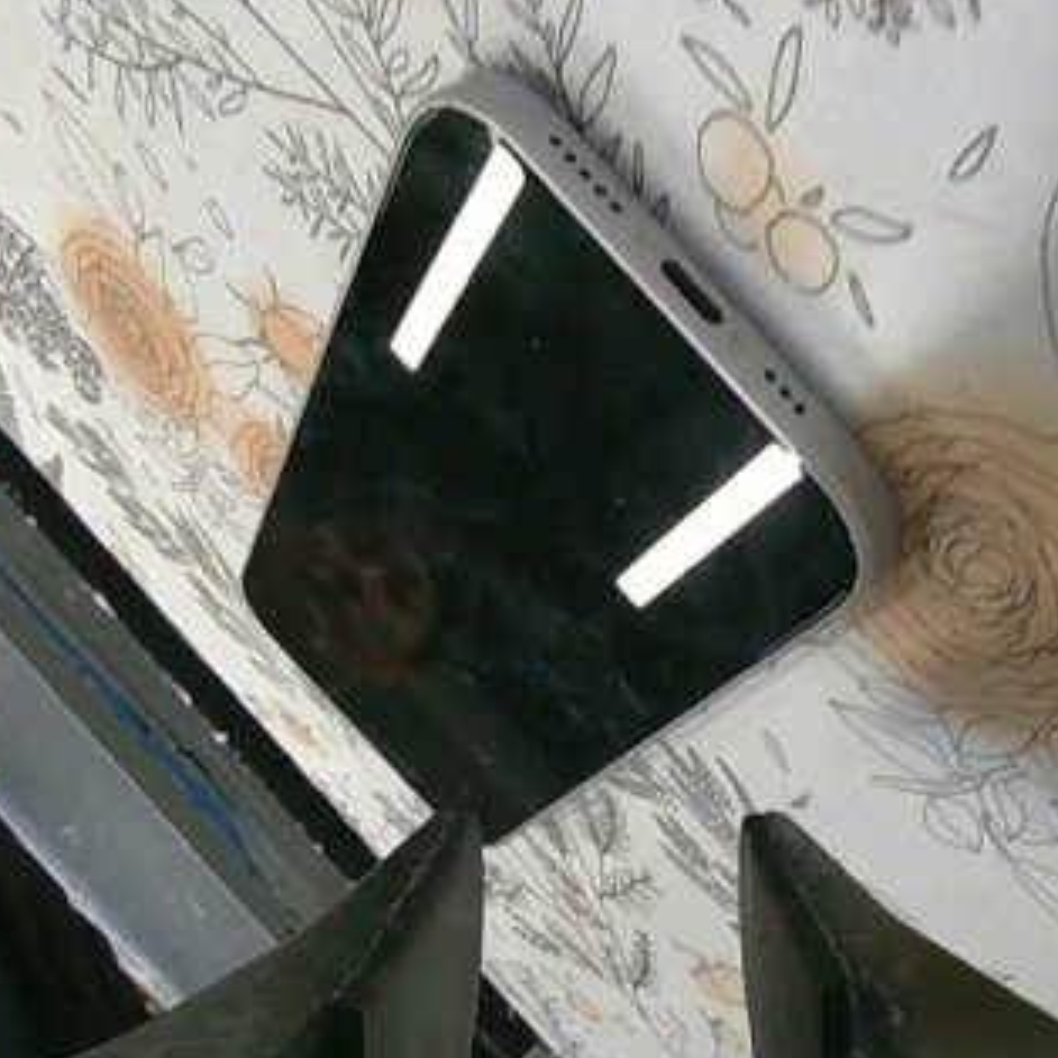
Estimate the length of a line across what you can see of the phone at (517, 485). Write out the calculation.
Actual span ≈ 6.8 cm
Endpoints: (345, 298), (710, 695)
Span in the image = sqrt((710 - 345)^2 + (695 - 298)^2) = 539 px
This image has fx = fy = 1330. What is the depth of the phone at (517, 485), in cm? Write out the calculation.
Distance from the camera = focal length * actual span / span in the image = 1330 * 6.8 / 539 = 16.8 cm
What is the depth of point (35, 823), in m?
0.75
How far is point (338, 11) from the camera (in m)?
0.15
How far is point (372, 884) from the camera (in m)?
0.12
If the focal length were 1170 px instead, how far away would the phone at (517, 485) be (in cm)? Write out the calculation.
Distance from the camera = focal length * actual span / span in the image = 1170 * 6.8 / 539 = 14.8 cm
